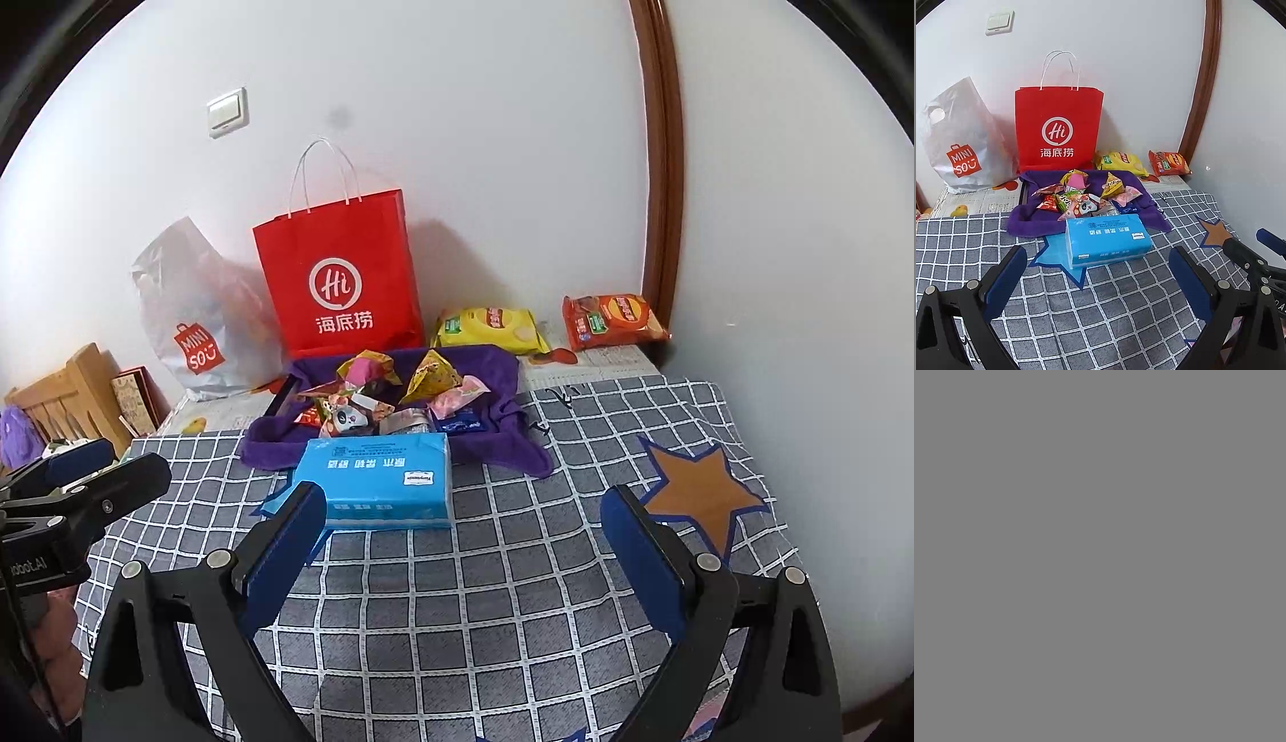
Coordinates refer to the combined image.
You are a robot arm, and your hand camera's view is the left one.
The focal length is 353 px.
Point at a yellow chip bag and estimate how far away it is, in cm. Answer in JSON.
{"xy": [492, 328], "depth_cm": 56.9}
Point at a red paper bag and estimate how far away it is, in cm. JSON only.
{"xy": [340, 274], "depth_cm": 47.7}
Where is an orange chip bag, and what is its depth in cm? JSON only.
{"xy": [614, 320], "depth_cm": 57.6}
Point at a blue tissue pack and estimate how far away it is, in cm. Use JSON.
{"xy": [377, 480], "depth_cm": 30.6}
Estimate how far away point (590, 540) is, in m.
0.291
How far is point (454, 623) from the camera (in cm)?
23.8
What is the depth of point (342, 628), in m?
0.232
